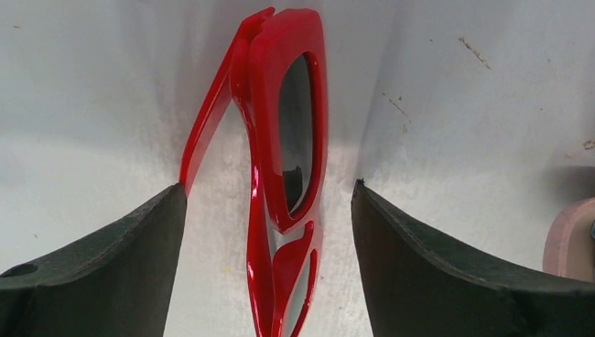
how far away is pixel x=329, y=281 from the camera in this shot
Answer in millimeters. 187 mm
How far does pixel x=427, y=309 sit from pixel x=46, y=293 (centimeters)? 6.9 cm
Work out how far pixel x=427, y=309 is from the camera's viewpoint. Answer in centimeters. 8.3 cm
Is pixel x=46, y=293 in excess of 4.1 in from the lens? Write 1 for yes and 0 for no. 0
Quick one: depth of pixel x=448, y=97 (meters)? 0.136 m
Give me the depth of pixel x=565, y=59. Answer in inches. 5.1 in
